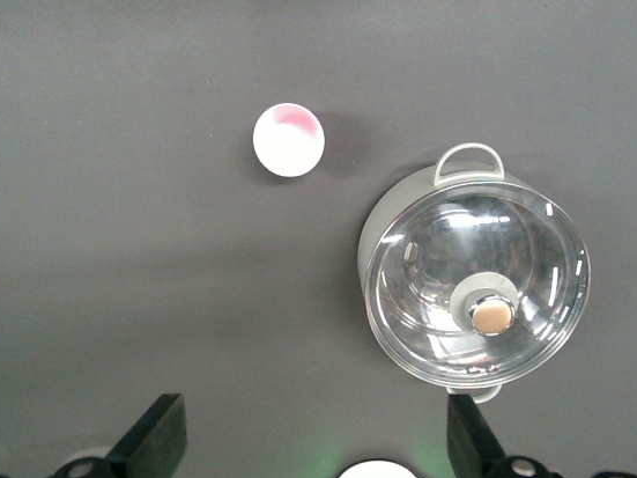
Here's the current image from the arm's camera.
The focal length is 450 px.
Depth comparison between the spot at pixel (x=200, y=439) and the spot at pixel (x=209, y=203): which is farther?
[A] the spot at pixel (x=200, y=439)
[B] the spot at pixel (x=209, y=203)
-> A
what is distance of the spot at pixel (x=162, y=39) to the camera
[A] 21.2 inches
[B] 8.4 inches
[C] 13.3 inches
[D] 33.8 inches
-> A
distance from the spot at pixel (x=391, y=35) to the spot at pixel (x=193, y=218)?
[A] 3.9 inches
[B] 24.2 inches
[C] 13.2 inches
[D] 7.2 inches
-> C
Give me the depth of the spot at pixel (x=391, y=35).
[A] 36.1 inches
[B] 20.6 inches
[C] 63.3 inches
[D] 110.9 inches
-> B
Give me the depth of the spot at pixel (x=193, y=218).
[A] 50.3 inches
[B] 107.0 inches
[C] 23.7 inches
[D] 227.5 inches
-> C
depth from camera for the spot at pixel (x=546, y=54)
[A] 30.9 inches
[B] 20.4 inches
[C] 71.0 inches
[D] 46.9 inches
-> B
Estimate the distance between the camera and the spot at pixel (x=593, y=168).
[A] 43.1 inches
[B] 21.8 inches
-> B
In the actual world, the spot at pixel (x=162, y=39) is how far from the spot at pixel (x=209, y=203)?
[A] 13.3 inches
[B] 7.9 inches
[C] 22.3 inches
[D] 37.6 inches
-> B
